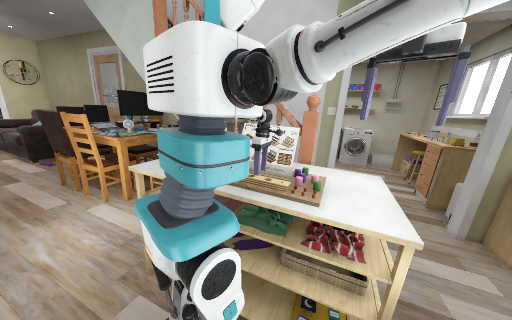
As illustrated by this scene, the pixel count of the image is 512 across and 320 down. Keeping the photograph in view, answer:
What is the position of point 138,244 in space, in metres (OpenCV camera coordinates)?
(-1.003, 0.722, 1.587)

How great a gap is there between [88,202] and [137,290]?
1.593 metres

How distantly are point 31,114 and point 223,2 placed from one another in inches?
247.09

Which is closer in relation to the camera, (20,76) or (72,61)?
(72,61)

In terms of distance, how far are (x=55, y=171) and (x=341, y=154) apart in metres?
5.613

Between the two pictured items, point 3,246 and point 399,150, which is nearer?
point 3,246

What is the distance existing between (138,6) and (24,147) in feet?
11.777

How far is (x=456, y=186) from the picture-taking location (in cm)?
221.7

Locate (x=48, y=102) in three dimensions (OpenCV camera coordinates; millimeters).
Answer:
(-5256, -1456, 4708)

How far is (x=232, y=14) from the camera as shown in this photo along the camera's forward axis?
46.1 centimetres

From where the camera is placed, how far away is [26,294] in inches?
44.68

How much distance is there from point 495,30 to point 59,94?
26.878 ft

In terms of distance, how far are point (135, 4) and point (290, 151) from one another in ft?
6.409

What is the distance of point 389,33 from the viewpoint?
196 millimetres

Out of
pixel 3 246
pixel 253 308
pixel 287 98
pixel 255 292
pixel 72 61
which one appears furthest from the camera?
pixel 72 61

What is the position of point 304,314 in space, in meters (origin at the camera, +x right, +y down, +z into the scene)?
(0.273, 0.870, 1.047)

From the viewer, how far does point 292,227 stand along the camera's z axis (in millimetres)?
950

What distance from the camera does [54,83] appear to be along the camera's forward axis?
4.420 meters

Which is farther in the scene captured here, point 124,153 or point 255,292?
point 124,153

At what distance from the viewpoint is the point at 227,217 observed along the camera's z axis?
0.511m

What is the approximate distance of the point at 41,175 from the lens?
9.345 ft

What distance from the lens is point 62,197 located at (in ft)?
7.411

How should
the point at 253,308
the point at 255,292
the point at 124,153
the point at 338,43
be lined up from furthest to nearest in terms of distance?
the point at 124,153 → the point at 255,292 → the point at 253,308 → the point at 338,43
